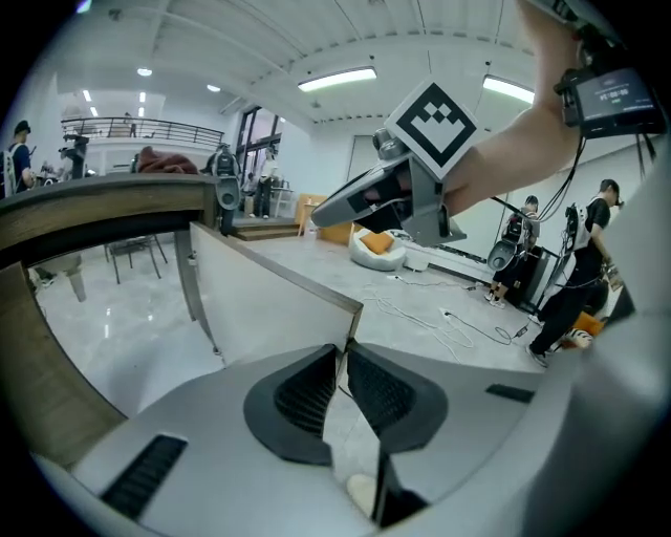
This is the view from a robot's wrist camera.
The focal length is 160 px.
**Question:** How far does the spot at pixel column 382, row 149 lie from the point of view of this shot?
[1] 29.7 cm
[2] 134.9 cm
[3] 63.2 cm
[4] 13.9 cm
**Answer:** 4

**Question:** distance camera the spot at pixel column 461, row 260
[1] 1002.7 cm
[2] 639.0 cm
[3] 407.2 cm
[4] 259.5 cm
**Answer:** 4

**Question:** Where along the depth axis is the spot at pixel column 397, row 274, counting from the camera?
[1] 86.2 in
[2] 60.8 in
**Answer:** 1

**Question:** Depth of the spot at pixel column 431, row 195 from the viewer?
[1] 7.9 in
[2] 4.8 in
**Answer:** 2

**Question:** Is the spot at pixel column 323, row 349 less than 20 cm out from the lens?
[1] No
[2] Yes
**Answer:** 2

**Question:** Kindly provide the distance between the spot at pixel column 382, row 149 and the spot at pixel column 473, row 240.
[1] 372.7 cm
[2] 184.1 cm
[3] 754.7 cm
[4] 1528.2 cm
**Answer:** 1

